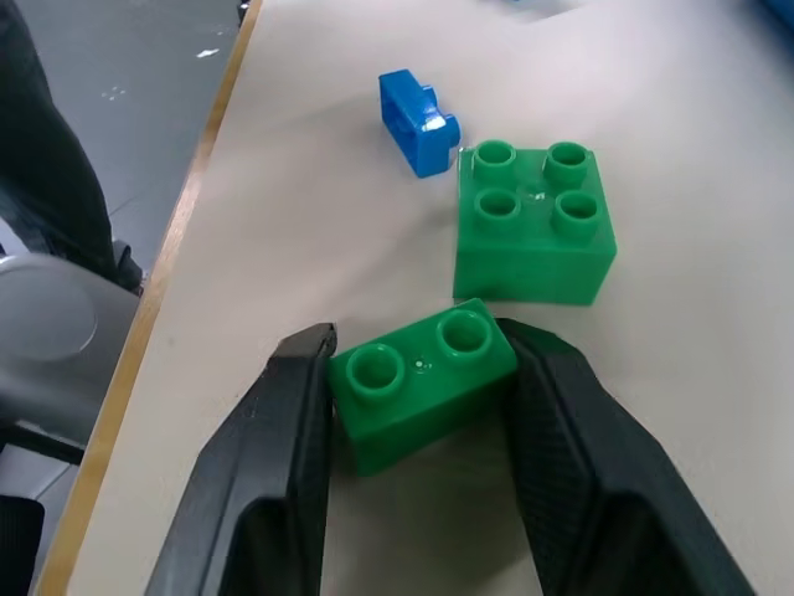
is the small green two-stud plastic brick at (421, 379) over 1.5cm wide
Yes.
what depth is the small green two-stud plastic brick at (421, 379) at
[centimeters] Digits only.
8.0
